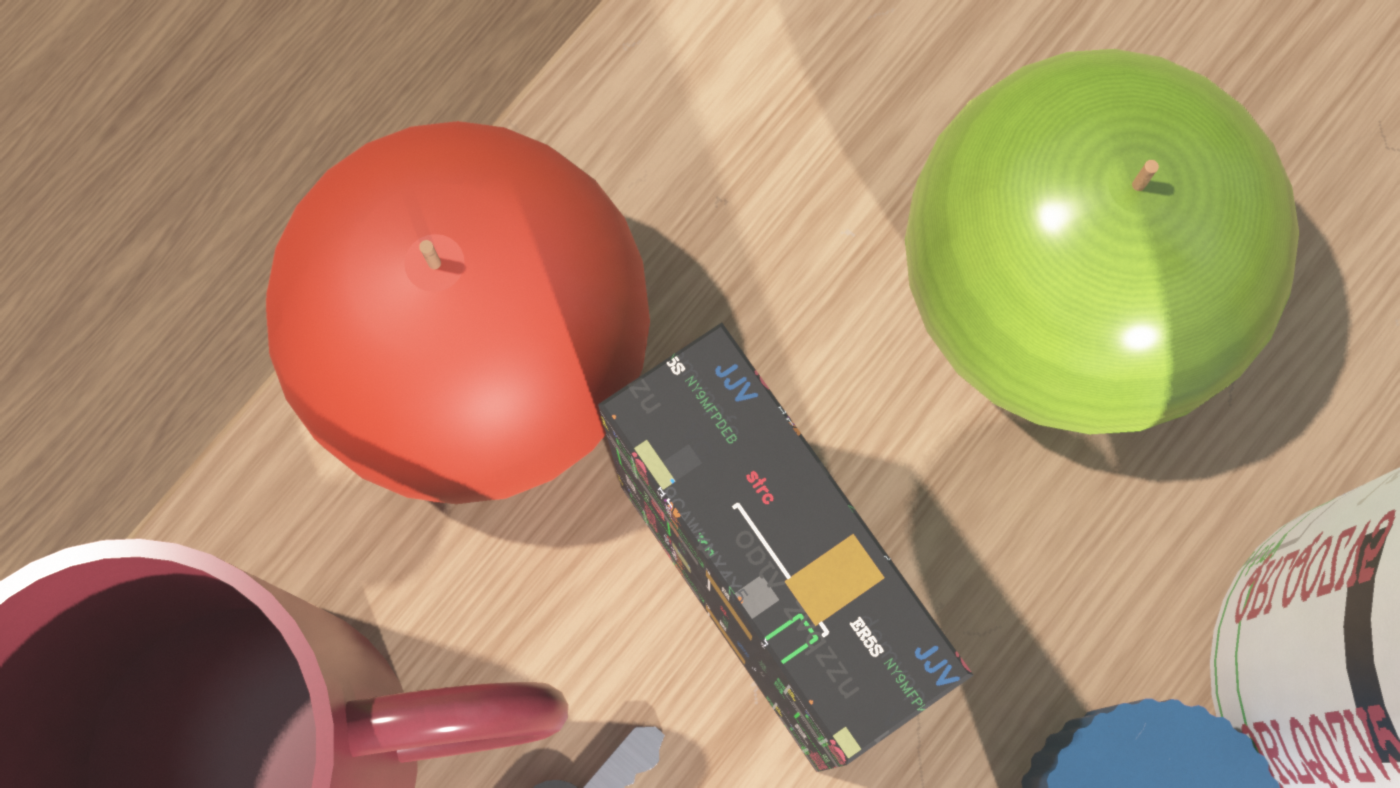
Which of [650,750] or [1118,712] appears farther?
[650,750]

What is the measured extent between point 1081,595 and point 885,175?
106 mm

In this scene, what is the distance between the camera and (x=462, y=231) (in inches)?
13.36

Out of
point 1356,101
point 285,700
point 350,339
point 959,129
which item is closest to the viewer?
point 350,339

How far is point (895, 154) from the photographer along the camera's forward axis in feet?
1.37

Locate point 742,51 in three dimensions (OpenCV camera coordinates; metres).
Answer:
(0.010, -0.081, 0.424)

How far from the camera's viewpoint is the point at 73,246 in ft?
3.45

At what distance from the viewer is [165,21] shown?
3.556 ft

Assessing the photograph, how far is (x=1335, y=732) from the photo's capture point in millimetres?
316

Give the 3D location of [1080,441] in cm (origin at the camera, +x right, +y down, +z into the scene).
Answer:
(8.5, 1.1, 40.3)

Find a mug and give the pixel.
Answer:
[217,683]

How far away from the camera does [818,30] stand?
0.42 meters

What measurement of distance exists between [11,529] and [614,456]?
0.76 meters

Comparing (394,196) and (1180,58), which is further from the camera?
(1180,58)

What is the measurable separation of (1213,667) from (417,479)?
0.17 metres

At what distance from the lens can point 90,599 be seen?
1.102 ft

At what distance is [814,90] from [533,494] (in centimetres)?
11.5

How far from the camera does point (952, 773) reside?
38.7 centimetres
